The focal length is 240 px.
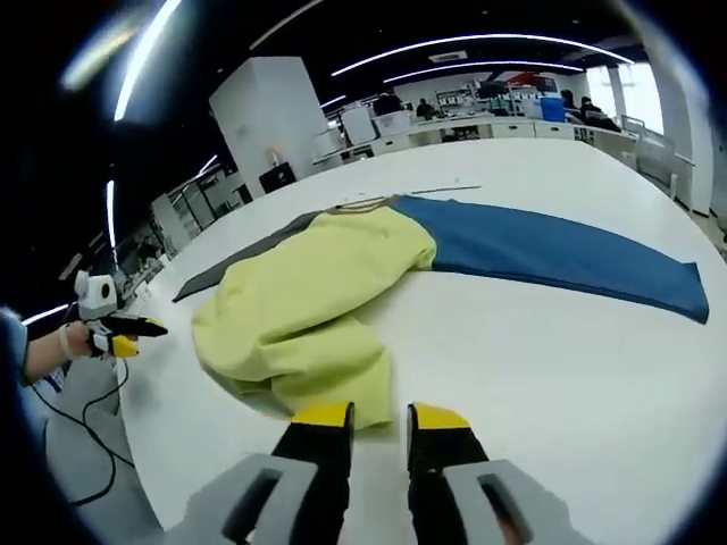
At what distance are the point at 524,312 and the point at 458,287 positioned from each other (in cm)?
5.8

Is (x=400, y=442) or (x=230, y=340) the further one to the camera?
(x=230, y=340)

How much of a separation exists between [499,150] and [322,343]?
2.254ft

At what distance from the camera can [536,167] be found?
35.5 centimetres

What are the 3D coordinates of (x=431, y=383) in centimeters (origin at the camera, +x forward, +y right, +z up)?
(13.1, 3.2, -5.5)

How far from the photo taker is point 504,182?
327 mm

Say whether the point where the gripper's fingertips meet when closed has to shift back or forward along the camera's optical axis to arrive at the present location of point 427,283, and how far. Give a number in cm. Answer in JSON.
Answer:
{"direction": "forward", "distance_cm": 7.2}

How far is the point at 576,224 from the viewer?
191mm

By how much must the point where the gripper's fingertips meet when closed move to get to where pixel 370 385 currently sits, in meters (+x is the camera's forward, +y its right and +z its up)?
(0.006, -0.014, -0.001)

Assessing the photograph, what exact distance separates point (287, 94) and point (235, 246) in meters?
2.836

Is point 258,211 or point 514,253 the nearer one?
point 514,253

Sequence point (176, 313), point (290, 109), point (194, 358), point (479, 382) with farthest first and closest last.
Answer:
point (290, 109), point (176, 313), point (194, 358), point (479, 382)

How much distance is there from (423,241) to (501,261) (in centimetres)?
8.3

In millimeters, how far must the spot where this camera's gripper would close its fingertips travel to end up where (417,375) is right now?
18

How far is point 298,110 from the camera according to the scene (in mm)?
2247

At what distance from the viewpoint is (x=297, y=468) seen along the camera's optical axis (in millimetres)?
54

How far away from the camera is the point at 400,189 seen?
1.416 feet

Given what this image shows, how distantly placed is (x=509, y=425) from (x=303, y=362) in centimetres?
11.9

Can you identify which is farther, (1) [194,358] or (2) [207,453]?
(1) [194,358]

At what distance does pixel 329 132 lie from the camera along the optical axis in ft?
6.892

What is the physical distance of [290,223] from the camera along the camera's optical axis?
474 mm

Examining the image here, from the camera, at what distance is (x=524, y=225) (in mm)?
219

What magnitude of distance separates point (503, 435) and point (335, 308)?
0.137 meters

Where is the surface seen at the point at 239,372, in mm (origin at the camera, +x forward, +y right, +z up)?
(145, -99, -60)

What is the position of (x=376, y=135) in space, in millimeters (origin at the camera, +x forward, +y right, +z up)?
(2021, 5, 1536)

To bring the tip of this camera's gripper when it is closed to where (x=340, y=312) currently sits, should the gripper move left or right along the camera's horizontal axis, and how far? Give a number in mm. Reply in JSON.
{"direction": "left", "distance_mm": 37}

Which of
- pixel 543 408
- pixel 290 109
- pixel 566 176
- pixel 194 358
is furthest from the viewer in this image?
pixel 290 109
